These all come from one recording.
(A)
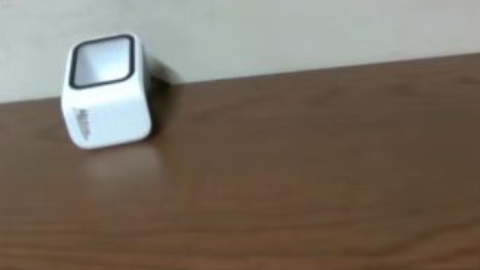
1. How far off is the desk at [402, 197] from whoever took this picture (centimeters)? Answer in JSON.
{"value_cm": 35.6}
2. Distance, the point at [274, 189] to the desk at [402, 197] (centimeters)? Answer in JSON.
{"value_cm": 10.2}
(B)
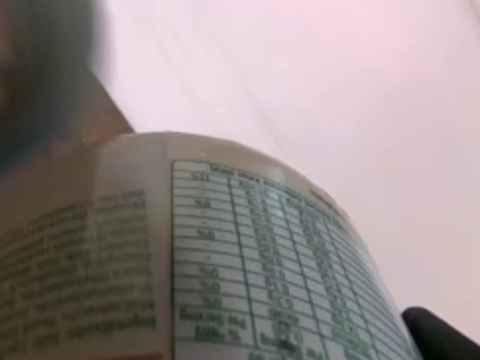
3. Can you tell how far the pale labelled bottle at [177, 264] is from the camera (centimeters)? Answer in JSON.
{"value_cm": 6.9}
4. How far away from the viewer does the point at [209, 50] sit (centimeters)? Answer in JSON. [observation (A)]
{"value_cm": 60.0}
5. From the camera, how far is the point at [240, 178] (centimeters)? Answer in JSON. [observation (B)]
{"value_cm": 8.6}
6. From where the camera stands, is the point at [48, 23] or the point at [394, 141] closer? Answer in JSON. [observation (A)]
{"value": "point at [394, 141]"}
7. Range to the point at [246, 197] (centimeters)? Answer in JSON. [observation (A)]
{"value_cm": 39.0}
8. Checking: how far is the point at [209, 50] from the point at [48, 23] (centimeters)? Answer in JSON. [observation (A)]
{"value_cm": 20.7}
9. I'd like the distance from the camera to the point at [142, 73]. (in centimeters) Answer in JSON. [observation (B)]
{"value_cm": 62.2}
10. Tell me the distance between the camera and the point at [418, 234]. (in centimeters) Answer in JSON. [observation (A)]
{"value_cm": 32.0}
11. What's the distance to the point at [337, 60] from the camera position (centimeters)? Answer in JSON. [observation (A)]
{"value_cm": 58.7}
